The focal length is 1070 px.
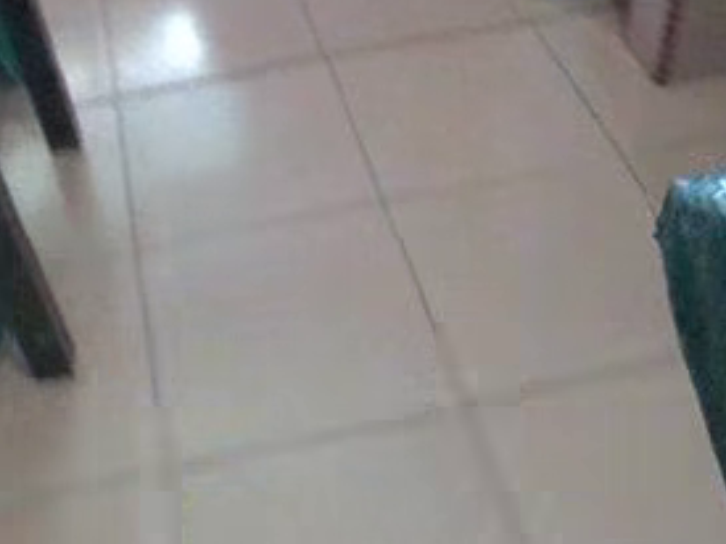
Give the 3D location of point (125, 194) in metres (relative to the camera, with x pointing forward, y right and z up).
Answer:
(1.203, -0.270, 0.089)

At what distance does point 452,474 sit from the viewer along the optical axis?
3.131 ft

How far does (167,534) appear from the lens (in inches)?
36.63

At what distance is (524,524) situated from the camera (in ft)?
3.033

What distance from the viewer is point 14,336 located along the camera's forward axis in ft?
3.246

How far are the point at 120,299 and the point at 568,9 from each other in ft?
2.278

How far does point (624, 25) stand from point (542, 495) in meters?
0.660

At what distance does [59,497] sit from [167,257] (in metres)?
0.289

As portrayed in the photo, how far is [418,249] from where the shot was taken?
1125mm

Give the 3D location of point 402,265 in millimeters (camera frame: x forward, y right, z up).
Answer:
(1110, 40, 8)

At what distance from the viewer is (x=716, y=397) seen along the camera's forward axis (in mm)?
96

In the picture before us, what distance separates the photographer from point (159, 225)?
116.5 cm

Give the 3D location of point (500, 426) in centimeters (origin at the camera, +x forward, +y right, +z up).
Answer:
(98.2, 12.2, -13.6)

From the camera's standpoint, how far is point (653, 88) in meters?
1.273

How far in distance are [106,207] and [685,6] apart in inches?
26.97

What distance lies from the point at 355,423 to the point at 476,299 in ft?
0.603

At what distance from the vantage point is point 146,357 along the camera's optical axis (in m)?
1.050
